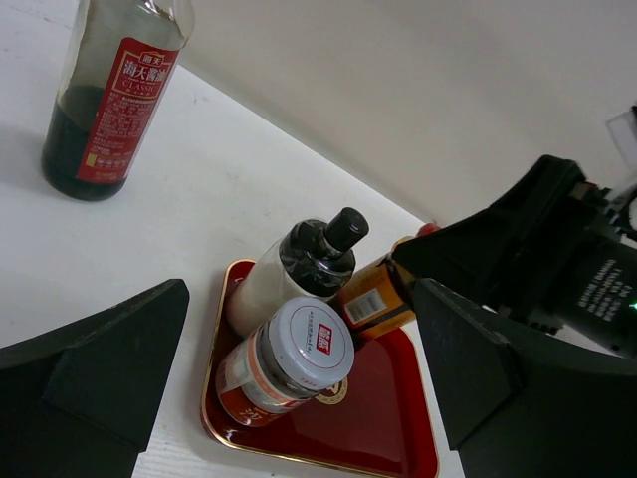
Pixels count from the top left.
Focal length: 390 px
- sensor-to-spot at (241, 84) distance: 59.7 centimetres
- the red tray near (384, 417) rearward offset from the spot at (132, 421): 27.0 centimetres
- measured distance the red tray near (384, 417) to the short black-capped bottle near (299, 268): 20.0 centimetres
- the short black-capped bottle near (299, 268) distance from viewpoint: 27.5 centimetres
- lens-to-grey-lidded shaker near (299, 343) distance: 24.0 centimetres
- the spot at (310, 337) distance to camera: 24.8 centimetres
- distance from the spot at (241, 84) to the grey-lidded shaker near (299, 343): 48.3 centimetres
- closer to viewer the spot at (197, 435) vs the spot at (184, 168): the spot at (197, 435)
